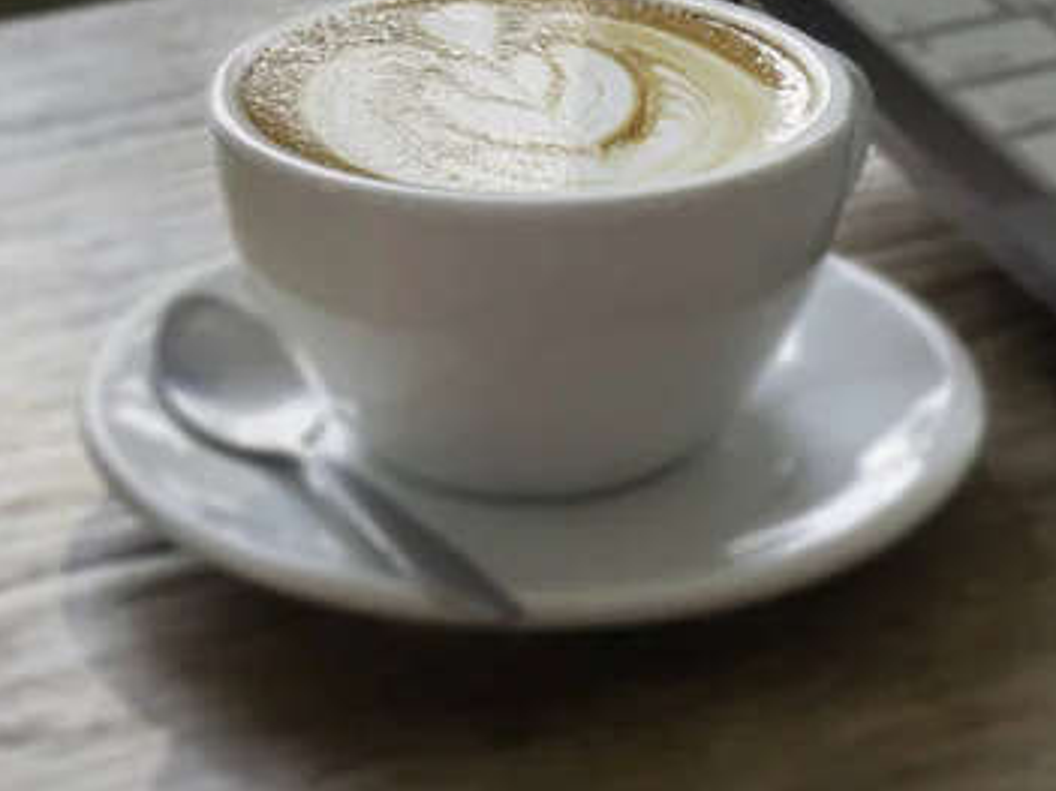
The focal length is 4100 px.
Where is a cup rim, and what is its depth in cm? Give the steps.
Location: (540, 200)
Edge pixels: (209, 115), (846, 109)
Apparent size = √((846 - 209)² + (115 - 109)²) = 637 px
Actual size ≈ 10.3 cm
Depth = focal length · actual size / apparent size = 4100 · 10.3 / 637 = 66.3 cm
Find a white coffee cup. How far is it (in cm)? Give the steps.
Location: (543, 293)
Edge pixels: (266, 311), (825, 251)
Apparent size = √((825 - 266)² + (311 - 251)²) = 562 px
Actual size ≈ 8.9 cm
Depth = focal length · actual size / apparent size = 4100 · 8.9 / 562 = 64.9 cm
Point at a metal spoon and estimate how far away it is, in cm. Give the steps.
Location: (284, 434)
Edge pixels: (160, 317), (518, 621)
Apparent size = √((518 - 160)² + (621 - 317)²) = 470 px
Actual size ≈ 8.0 cm
Depth = focal length · actual size / apparent size = 4100 · 8.0 / 470 = 69.8 cm
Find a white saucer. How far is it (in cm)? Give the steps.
Location: (624, 548)
Edge pixels: (118, 494), (976, 449)
Apparent size = √((976 - 118)² + (494 - 449)²) = 859 px
Actual size ≈ 14.0 cm
Depth = focal length · actual size / apparent size = 4100 · 14.0 / 859 = 66.8 cm
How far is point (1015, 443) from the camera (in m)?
0.72
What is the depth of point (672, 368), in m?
0.66
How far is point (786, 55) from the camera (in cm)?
69.6
